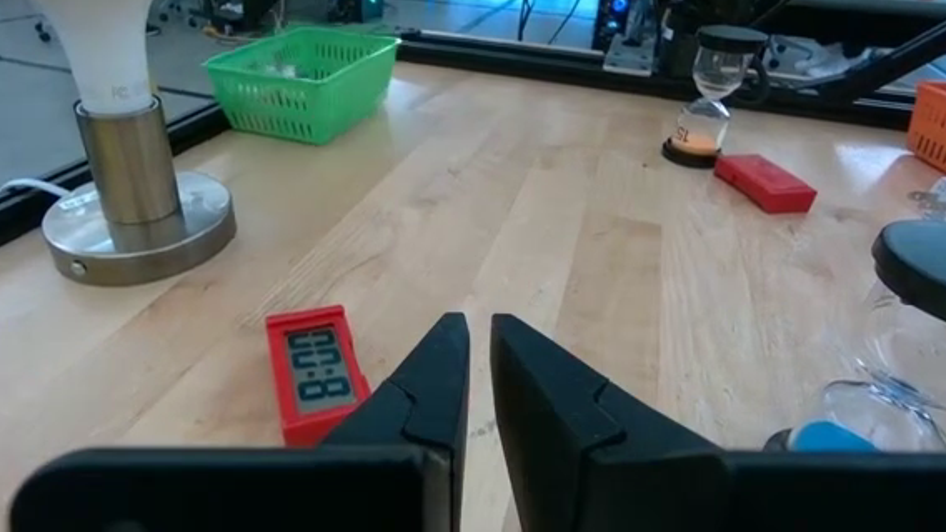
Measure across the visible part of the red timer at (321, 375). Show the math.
Real size ≈ 3.2 cm
Edge pixels: (274, 383), (358, 370)
Size in the image = √((358 − 274)² + (383 − 370)²) = 85 px
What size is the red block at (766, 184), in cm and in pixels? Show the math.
Real size ≈ 6.5 cm
Edge pixels: (725, 157), (806, 211)
Size in the image = √((806 − 725)² + (211 − 157)²) = 97 px
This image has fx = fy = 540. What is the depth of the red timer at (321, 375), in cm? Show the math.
Depth = focal length × real size / size in the image = 540 × 3.2 / 85 = 20.3 cm
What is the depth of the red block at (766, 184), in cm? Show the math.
Depth = focal length × real size / size in the image = 540 × 6.5 / 97 = 36.2 cm
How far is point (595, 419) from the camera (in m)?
0.064
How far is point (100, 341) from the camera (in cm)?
24.0
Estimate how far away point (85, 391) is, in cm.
21.6
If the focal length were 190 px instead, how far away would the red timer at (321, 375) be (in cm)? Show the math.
Depth = focal length × real size / size in the image = 190 × 3.2 / 85 = 7.2 cm
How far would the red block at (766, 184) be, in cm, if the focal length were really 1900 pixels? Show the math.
Depth = focal length × real size / size in the image = 1900 × 6.5 / 97 = 127.3 cm
